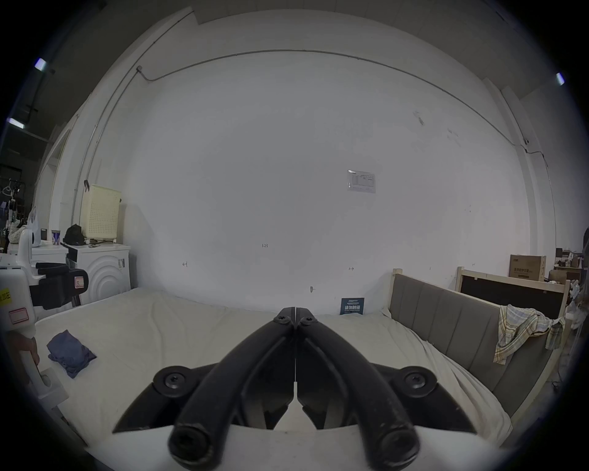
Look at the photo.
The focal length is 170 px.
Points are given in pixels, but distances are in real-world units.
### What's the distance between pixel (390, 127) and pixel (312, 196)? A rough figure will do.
1.0 meters

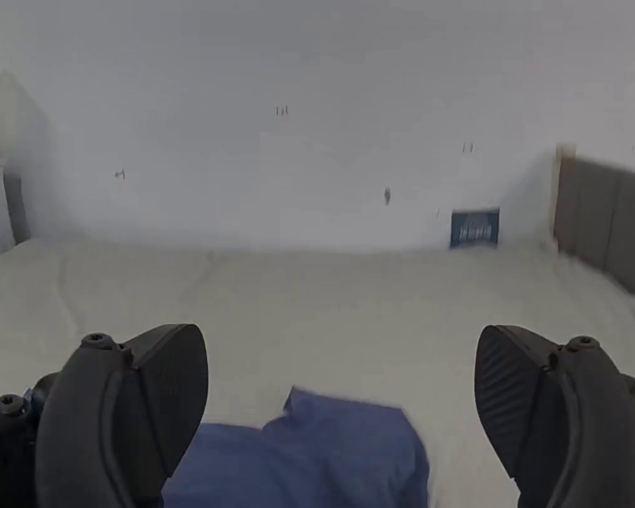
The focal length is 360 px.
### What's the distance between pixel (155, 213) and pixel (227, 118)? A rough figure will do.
0.5 meters

